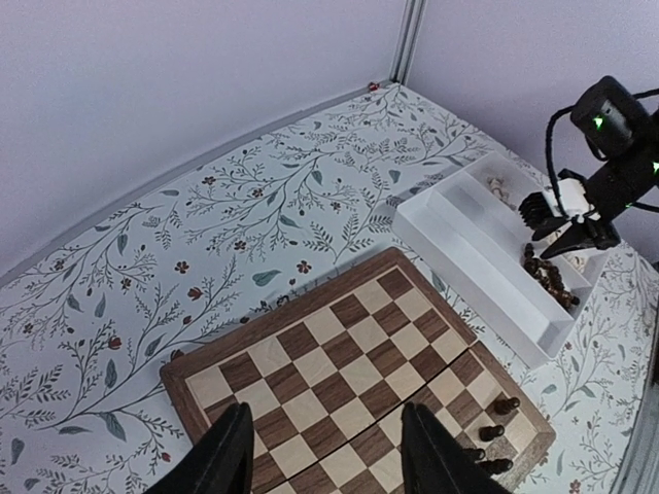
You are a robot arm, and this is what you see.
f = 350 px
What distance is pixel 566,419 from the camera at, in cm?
Around 30.5 cm
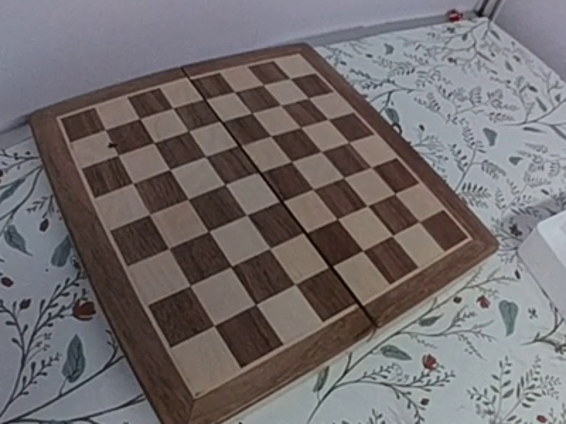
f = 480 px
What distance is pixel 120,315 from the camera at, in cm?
Around 27.3 cm
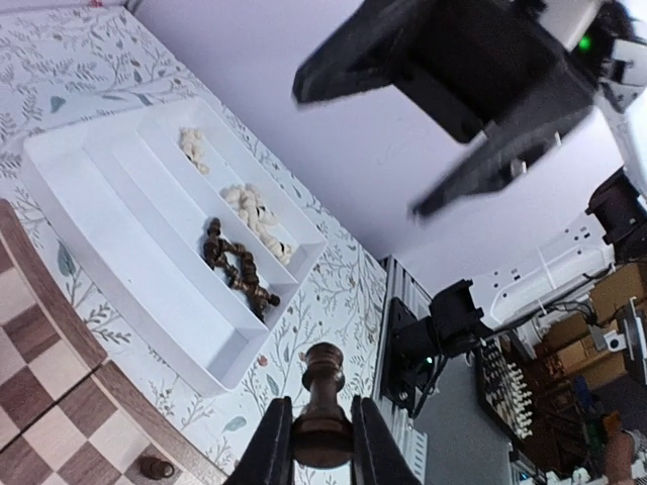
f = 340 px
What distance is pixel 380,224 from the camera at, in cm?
Around 64.4 cm
